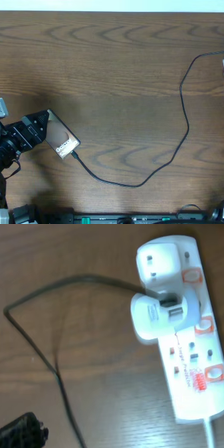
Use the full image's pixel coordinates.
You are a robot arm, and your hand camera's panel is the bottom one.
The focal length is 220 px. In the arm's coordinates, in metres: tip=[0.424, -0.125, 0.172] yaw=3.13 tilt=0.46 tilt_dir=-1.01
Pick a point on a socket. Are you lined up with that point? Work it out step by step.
Socket: pixel (192, 354)
Spot straight below the gripper: (176, 369)
Error right in the image ≈ 0.017 m
Error up in the image ≈ 0.017 m
Image right, in the arm's axes = (cos(yaw), sin(yaw)) = (cos(3.13), sin(3.13)) = (-1.000, 0.012)
Image up, in the arm's axes = (-sin(yaw), cos(yaw)) = (-0.012, -1.000)
Move = error right × image right + error up × image up = 0.017 × (-1.000, 0.012) + 0.017 × (-0.012, -1.000) = (-0.017, -0.017) m
Goal = tip + move = (0.424, -0.125) + (-0.017, -0.017) = (0.407, -0.142) m
Length of the move = √((-0.017)² + (-0.017)²) = 0.024 m
Lined up (within 0.02 m)? 0.024 ≥ 0.02, so no
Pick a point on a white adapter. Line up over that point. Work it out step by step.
White adapter: pixel (162, 318)
Spot straight below the gripper: (176, 369)
Error right in the image ≈ -0.012 m
Error up in the image ≈ 0.054 m
Image right, in the arm's axes = (cos(yaw), sin(yaw)) = (cos(3.13), sin(3.13)) = (-1.000, 0.012)
Image up, in the arm's axes = (-sin(yaw), cos(yaw)) = (-0.012, -1.000)
Move = error right × image right + error up × image up = -0.012 × (-1.000, 0.012) + 0.054 × (-0.012, -1.000) = (0.011, -0.054) m
Goal = tip + move = (0.424, -0.125) + (0.011, -0.054) = (0.435, -0.179) m
Length of the move = √(0.011² + (-0.054)²) = 0.055 m
Lined up before the move (within 0.02 m)? 0.055 ≥ 0.02, so no
